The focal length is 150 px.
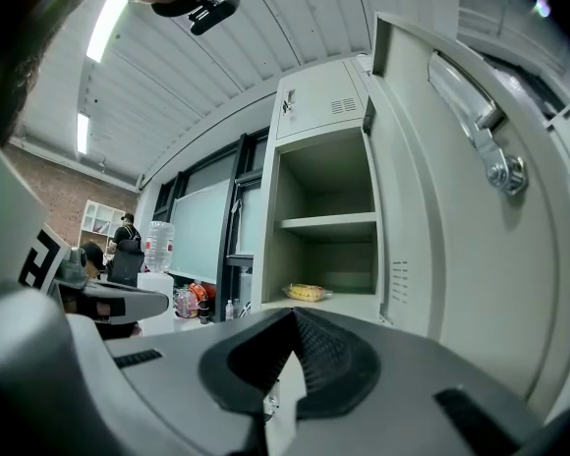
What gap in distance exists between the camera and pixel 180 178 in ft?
8.25

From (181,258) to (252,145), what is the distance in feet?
6.11

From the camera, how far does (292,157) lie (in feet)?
1.42

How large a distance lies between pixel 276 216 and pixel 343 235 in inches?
9.56

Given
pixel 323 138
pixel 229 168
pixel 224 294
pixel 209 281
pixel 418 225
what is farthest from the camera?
pixel 229 168

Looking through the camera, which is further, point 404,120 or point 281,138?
point 281,138

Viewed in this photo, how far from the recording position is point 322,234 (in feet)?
1.54

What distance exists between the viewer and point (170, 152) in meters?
2.15

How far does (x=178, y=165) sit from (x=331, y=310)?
3.21 meters

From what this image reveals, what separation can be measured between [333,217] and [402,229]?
0.17 metres

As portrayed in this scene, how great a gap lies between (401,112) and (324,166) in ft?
1.15

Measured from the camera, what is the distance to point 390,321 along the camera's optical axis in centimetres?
17.0

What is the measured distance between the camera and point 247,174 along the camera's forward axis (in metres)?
1.46

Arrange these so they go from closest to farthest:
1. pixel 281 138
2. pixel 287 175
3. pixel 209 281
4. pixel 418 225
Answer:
pixel 418 225 < pixel 281 138 < pixel 287 175 < pixel 209 281

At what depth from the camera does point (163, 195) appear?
9.700ft

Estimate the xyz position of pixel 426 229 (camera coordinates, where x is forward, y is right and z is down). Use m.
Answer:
(0.108, 0.134, 0.000)

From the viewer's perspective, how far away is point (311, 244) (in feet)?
2.33

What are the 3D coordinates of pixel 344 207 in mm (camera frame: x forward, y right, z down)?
(654, 274, -95)

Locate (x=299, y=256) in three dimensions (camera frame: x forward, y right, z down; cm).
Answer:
(55.3, 5.4, 10.6)

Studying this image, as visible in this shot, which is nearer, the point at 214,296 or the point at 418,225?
the point at 418,225

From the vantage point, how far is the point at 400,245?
0.573 feet

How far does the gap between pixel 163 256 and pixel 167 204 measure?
1.91 m
